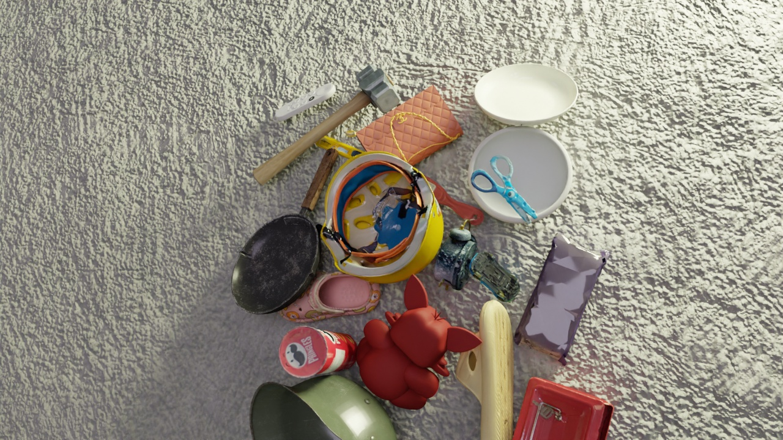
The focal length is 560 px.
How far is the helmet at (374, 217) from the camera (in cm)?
98.9
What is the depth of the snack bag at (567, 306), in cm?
94.0
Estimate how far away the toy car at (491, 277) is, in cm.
96.7
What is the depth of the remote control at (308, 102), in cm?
112.7
